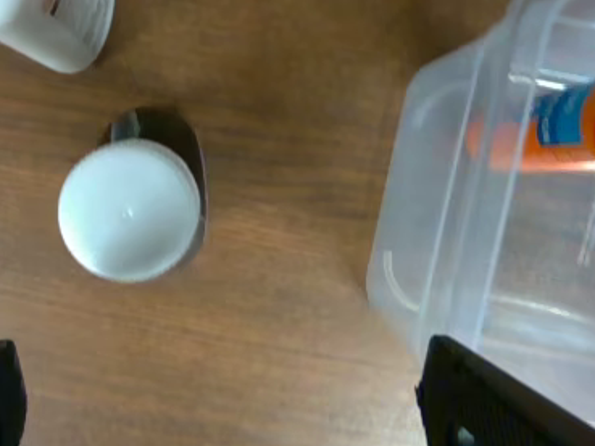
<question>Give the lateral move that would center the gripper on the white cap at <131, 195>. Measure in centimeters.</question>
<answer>1.9 centimeters to the left.</answer>
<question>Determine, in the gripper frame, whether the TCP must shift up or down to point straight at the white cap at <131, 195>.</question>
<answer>Up.</answer>
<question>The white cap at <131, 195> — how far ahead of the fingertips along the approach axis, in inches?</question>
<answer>1.1 inches forward.</answer>
